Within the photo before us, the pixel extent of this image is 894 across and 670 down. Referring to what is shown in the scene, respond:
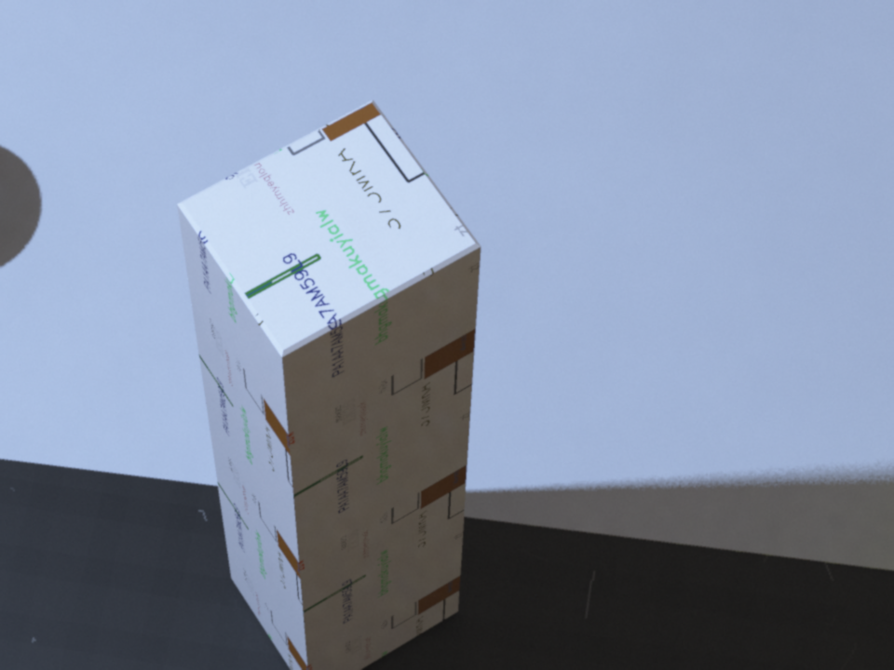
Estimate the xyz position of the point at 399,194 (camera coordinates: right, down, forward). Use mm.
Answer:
(-9, -27, 504)

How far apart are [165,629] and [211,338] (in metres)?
0.153

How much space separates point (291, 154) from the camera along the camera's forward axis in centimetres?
50.7

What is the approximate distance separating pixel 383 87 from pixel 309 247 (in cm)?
25.2

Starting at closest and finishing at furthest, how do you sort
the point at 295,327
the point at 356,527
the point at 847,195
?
the point at 295,327 → the point at 356,527 → the point at 847,195

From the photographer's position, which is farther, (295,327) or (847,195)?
(847,195)

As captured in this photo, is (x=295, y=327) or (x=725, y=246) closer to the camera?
(x=295, y=327)

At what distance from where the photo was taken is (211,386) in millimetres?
566

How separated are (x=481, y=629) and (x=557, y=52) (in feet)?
0.578

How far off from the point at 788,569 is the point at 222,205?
0.238 metres

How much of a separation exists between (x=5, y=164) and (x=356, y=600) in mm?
185

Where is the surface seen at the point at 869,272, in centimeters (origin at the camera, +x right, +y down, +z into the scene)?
(11.6, -1.7, 72.0)

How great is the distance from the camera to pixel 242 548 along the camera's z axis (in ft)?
2.088

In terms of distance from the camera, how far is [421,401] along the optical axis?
54.5 cm

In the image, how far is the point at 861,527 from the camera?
2.250 feet

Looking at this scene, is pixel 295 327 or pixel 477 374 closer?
pixel 295 327

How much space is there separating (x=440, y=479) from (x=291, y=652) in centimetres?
8.5

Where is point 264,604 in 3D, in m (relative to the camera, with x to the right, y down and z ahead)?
(-0.045, 0.066, 0.649)

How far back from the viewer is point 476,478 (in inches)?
27.16

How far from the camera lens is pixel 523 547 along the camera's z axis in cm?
68.2

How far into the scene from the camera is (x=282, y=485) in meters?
0.551

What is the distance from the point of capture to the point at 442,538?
62.1 centimetres

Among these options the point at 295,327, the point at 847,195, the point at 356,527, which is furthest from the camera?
the point at 847,195
